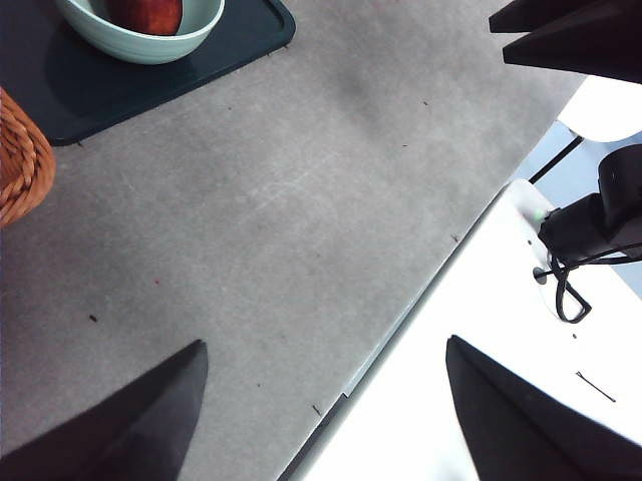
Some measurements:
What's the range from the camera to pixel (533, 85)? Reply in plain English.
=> Its depth is about 625 millimeters.
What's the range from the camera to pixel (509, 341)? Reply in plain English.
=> Its depth is about 431 millimeters.
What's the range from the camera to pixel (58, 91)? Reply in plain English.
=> Its depth is about 317 millimeters.
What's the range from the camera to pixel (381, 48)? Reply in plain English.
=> Its depth is about 504 millimeters.
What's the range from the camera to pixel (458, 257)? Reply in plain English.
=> Its depth is about 441 millimeters.
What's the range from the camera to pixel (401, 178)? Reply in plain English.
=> Its depth is about 445 millimeters.
